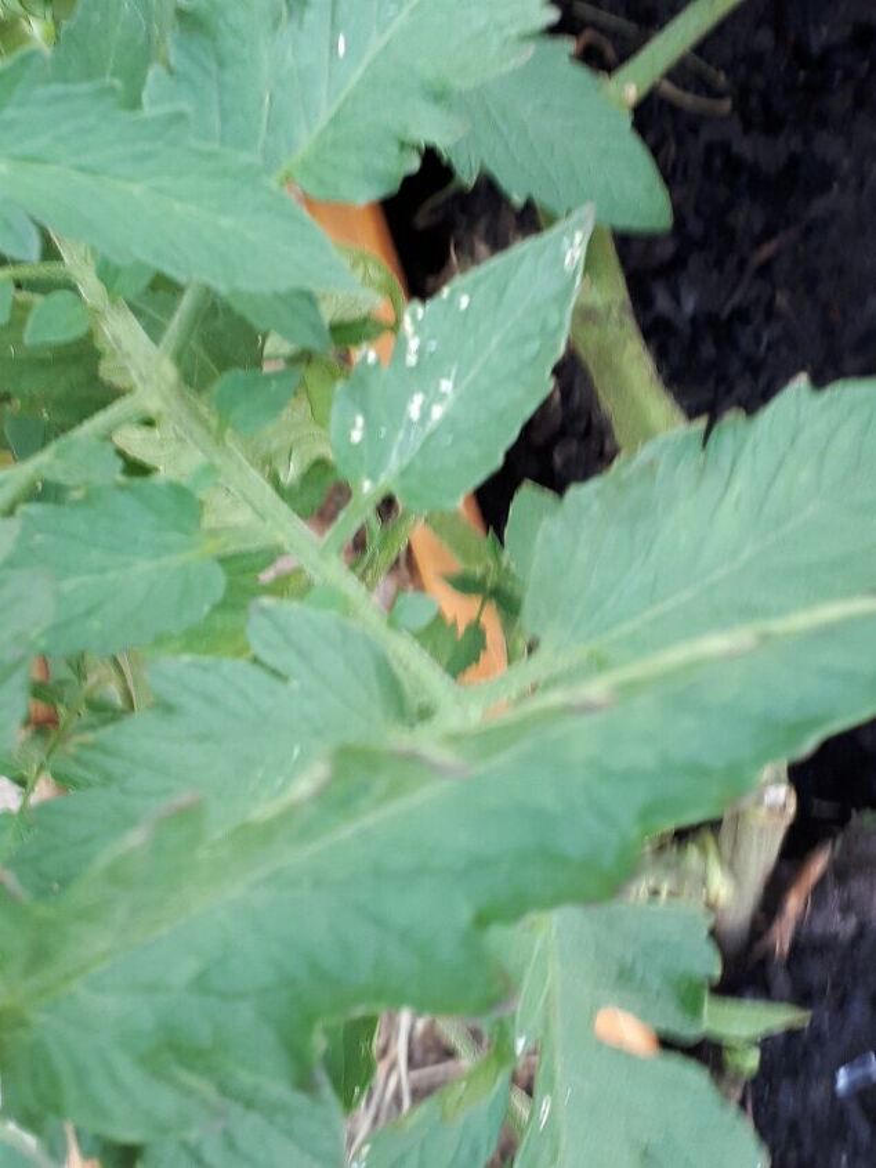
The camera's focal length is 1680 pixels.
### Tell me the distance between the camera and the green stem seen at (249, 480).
13.3 inches

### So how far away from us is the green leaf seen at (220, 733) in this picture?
11.6 inches

